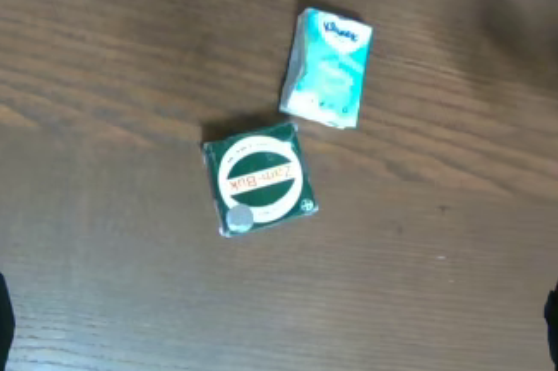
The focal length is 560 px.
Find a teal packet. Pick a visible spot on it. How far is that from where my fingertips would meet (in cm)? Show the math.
Where the fingertips would meet: pixel (269, 303), depth ≈ 9.5 cm
Teal packet: pixel (329, 55), depth ≈ 38.1 cm
Forward = object depth − fingertip depth = 38.1 − 9.5 = 28.6 cm
Right of the fingertips ≈ 3.8 cm
Down from the fingertips ≈ -6.9 cm
Total distance = √(forward² + right² + down²) = √(28.6² + 3.8² + (-6.9)²) = 29.7 cm
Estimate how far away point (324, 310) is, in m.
0.38
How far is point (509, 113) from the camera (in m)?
0.44
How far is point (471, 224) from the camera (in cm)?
41.7
